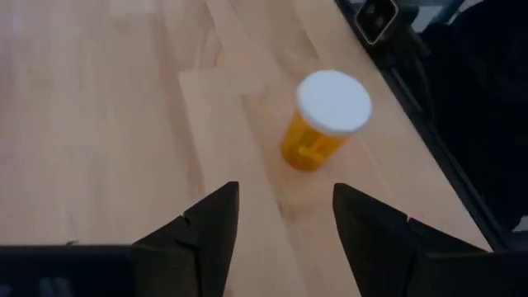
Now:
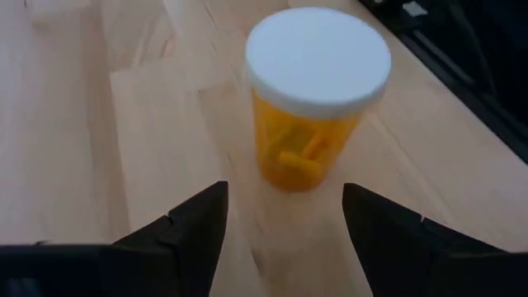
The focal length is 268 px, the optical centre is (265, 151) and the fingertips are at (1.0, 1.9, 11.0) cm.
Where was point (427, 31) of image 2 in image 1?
[399, 71]
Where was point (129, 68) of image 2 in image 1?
[192, 70]
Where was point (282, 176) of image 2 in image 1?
[298, 161]
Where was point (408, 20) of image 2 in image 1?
[389, 60]
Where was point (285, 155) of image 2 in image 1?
[302, 148]
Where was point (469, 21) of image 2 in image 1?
[426, 72]
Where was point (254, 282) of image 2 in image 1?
[278, 222]
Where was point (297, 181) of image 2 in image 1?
[307, 165]
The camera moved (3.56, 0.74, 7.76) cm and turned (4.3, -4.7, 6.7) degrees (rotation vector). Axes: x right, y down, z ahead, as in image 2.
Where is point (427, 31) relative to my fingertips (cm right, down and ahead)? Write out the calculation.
In image 1: (399, 71)
Lens distortion: small
With the camera's turn undone = (399, 71) rotated by (-4.3, 4.7, -6.7) degrees = (415, 73)
Shift in y = 73 - 31 = 42 px
Pixels from centre = 73 - 151 = -78 px
Depth = (focal length * move down - pixels from centre * move ahead) / shift = (268 * 0.74 - (-78) * 7.76) / 42 = (198.32 - (-605.28)) / 42 = 803.6 / 42 = 19.1 cm
Right of the camera ≈ 11.7 cm
Down from the camera ≈ -8.6 cm
From the fingertips = (right, down, depth) - fingertips = (11.7, -8.6, 19.1) - (1.0, 1.9, 11.0) = (10.7, -10.5, 8.1) cm
If I closed now, would that point be between the fingertips? no
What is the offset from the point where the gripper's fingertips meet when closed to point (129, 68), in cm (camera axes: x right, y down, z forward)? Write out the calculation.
In image 1: (192, 70)
Lens distortion: small
With the camera's turn undone = (192, 70) rotated by (-4.3, 4.7, -6.7) degrees = (209, 100)
Shift in x = 209 - 129 = 80 px
Pixels from centre = 209 - 265 = -56 px
Depth = (focal length * move right - pixels from centre * move ahead) / shift = (268 * 3.56 - (-56) * 7.76) / 80 = (954.08 - (-434.56)) / 80 = 1388.64 / 80 = 17.4 cm
Right of the camera = (x - centre x) * depth / focal length = (129 - 265) * 17.4 / 268 = -8.8 cm
Down from the camera = (y - centre y) * depth / focal length = (68 - 151) * 17.4 / 268 = -5.4 cm
From the fingertips = (right, down, depth) - fingertips = (-8.8, -5.4, 17.4) - (1.0, 1.9, 11.0) = (-9.8, -7.3, 6.4) cm
If I closed now, would that point be between the fingertips? no
